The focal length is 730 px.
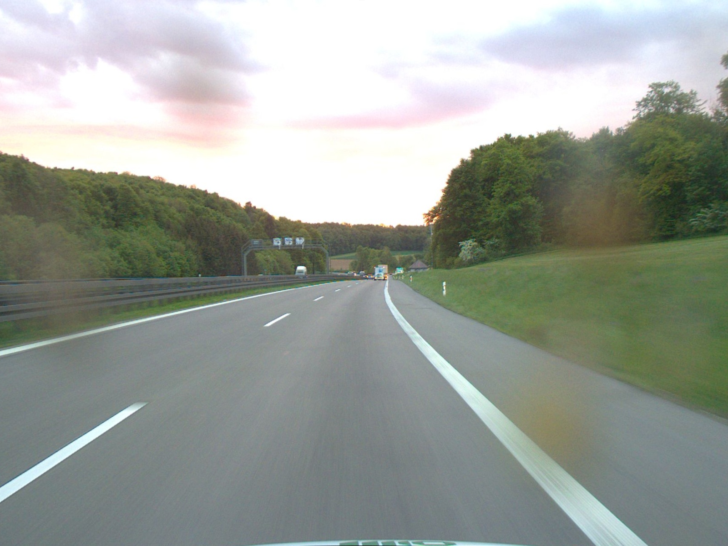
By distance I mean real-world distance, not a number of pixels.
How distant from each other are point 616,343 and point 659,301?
4.97 m

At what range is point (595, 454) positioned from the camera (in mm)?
6373

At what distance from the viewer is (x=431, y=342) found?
16594mm

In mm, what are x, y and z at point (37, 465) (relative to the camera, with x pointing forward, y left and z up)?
(5854, 2602, -1461)

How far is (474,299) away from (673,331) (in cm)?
1736

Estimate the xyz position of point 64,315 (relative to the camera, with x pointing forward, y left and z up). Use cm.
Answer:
(1883, 769, -104)

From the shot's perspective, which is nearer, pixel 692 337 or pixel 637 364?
pixel 637 364

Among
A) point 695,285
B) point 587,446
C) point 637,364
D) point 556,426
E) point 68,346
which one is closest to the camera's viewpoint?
point 587,446

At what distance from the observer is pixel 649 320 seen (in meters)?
15.0

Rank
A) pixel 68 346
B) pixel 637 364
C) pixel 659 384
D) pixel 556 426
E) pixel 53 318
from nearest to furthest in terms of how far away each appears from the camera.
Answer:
pixel 556 426
pixel 659 384
pixel 637 364
pixel 68 346
pixel 53 318

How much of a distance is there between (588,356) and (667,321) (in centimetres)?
297

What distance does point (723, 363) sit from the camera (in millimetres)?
9690

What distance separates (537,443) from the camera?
22.2ft

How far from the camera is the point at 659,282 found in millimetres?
18506

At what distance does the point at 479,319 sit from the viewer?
24.3m

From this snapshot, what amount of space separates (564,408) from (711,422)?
1537 mm

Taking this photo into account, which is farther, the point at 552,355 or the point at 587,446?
the point at 552,355

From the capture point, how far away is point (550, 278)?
28.6 meters

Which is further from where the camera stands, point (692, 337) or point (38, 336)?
point (38, 336)

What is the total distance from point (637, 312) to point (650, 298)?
969 mm

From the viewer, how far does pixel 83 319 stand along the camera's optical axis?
20.3 m

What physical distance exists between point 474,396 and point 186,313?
18.7 m

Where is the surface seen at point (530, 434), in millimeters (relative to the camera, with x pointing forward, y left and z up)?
(7209, -1632, -1507)
